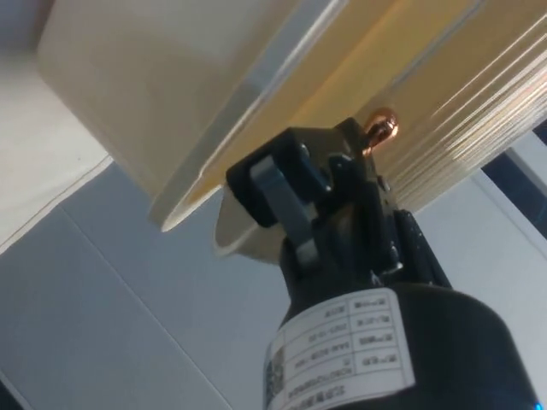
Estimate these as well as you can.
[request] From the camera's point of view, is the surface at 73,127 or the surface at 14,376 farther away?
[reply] the surface at 14,376
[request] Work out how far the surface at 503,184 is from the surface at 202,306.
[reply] about 0.89 m
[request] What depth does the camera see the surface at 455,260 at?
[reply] about 1.38 m
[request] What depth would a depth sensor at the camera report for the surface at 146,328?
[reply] about 1.50 m
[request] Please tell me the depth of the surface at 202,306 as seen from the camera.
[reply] about 1.49 m
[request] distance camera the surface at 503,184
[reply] about 1.40 m
